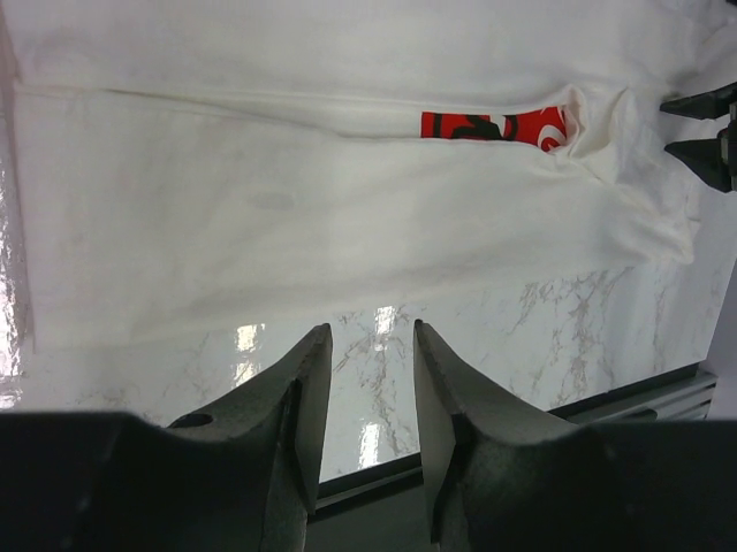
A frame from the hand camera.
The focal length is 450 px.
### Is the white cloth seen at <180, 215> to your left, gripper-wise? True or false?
true

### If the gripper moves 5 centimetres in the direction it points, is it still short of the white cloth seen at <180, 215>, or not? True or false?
true

